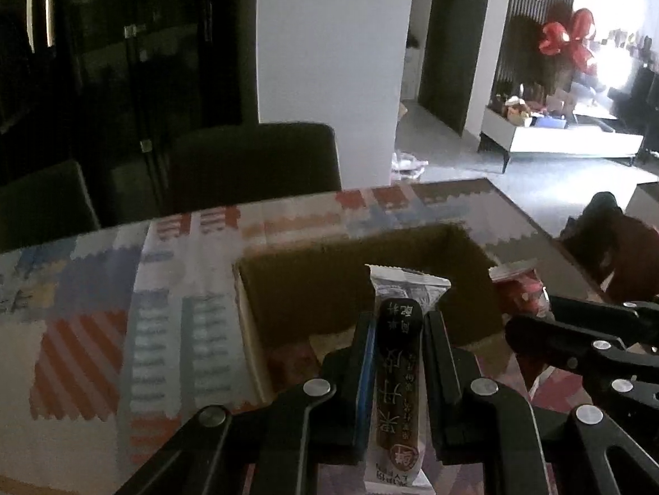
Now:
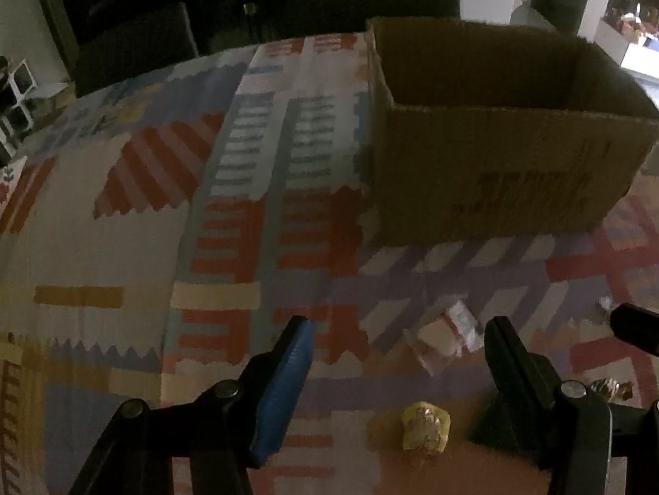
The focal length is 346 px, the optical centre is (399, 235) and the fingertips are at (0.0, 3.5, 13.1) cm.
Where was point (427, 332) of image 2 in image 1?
out of view
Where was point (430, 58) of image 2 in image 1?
[298, 285]
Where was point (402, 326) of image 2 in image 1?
out of view
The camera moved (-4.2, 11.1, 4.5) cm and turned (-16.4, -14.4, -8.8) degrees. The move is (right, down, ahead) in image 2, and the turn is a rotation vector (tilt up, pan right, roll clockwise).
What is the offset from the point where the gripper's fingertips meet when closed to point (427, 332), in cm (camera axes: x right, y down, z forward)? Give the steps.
Match in image 1: out of view, so can't triangulate
Depth by eye ≈ 26.4 cm
Right of the camera ≈ 2.2 cm
Down from the camera ≈ 7.7 cm
From the fingertips = (right, down, depth) - fingertips = (2.2, 7.7, 26.4) - (0.0, 3.5, 13.1) = (2.2, 4.2, 13.3) cm
Between the fingers? no
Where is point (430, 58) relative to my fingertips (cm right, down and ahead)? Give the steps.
Match in image 1: (298, 285)
Lens distortion: too large to triangulate
Depth by eye ≈ 30.0 cm
Right of the camera ≈ 3.1 cm
Down from the camera ≈ -16.9 cm
From the fingertips = (right, down, depth) - fingertips = (3.1, -16.9, 30.0) - (0.0, 3.5, 13.1) = (3.1, -20.4, 16.9) cm
Between the fingers? no
